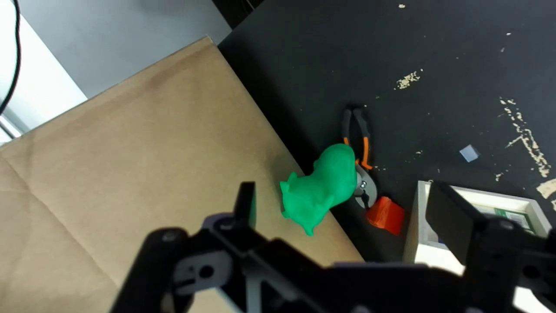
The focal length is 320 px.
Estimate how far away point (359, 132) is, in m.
0.462
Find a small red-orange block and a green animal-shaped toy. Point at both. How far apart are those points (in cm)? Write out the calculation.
Small red-orange block: at (386, 215), depth ≈ 48.2 cm
Green animal-shaped toy: at (323, 189), depth ≈ 42.6 cm
Offset in the image plane ≈ 11.2 cm
Depth offset = 48.2 - 42.6 = 5.6 cm
Total distance = √(offset in the image plane² + depth offset²) = √(11.2² + 5.6²) = 12.5 cm
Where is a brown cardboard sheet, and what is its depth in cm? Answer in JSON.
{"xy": [173, 130], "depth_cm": 38.9}
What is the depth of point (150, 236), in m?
0.108
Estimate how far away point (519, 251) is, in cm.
9.3
